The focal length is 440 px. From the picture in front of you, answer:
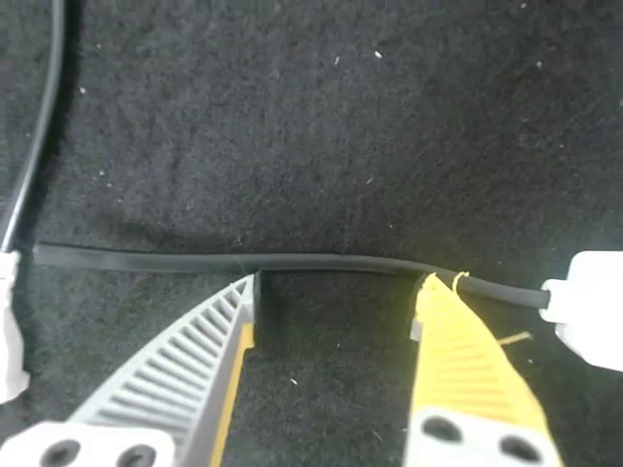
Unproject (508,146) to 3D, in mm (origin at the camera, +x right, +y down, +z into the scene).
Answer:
(55, -21, 118)

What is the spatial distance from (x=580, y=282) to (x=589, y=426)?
55mm

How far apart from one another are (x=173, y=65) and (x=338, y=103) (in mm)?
42

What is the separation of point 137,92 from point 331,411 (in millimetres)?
103

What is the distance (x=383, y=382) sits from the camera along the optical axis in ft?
0.43

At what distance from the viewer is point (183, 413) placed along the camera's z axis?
0.257 feet

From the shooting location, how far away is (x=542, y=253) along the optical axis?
0.12 m

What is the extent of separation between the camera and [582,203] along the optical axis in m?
0.12

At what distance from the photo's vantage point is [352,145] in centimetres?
11.6

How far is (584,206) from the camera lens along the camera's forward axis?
12.3 centimetres

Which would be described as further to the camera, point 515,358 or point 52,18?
point 515,358

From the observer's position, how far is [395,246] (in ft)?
0.40

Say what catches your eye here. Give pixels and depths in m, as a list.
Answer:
- socket (594,307): 0.112 m

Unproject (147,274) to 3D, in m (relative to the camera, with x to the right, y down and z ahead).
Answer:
(-0.041, 0.013, 0.120)

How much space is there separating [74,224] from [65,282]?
0.054 ft

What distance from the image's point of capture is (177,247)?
0.12 m

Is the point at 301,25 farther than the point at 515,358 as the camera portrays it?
No

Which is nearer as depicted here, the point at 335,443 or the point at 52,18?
the point at 52,18
